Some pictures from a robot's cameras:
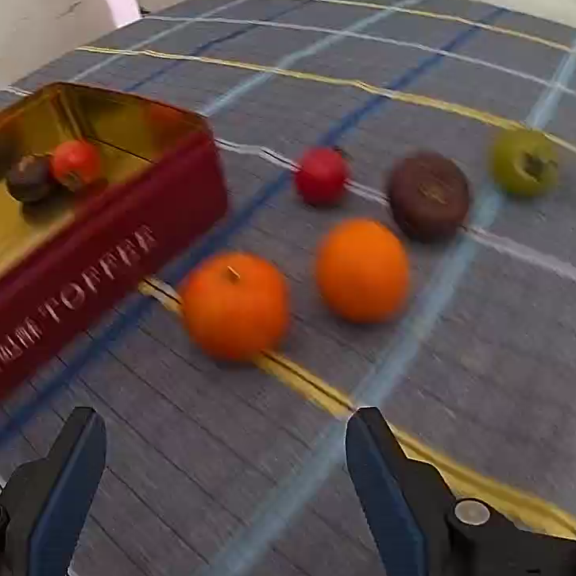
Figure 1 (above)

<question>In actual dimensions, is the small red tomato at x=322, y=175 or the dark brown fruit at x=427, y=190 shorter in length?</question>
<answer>the small red tomato</answer>
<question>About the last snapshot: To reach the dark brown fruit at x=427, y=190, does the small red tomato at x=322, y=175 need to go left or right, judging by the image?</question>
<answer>right</answer>
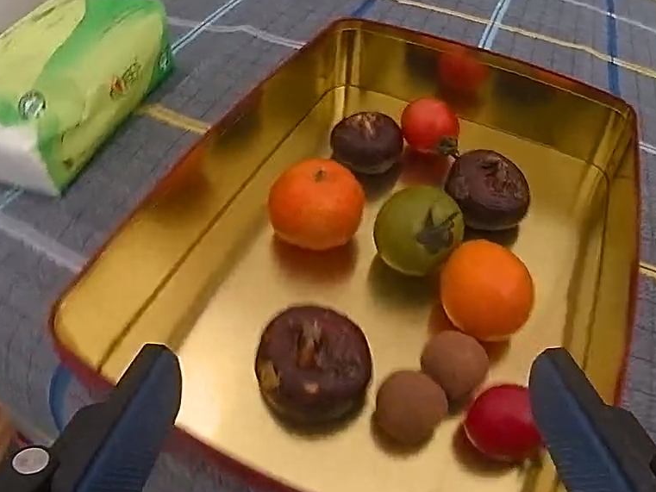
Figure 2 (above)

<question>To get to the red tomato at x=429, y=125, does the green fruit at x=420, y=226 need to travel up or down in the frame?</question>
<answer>up</answer>
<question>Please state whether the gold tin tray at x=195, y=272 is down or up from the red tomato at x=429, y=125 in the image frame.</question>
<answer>down</answer>
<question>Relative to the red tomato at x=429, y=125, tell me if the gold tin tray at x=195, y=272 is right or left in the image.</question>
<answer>left</answer>
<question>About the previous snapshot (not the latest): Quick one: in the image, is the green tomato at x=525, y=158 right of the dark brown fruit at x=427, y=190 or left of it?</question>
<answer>right</answer>
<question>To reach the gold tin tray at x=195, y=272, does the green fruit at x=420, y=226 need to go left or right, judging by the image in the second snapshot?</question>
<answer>left</answer>
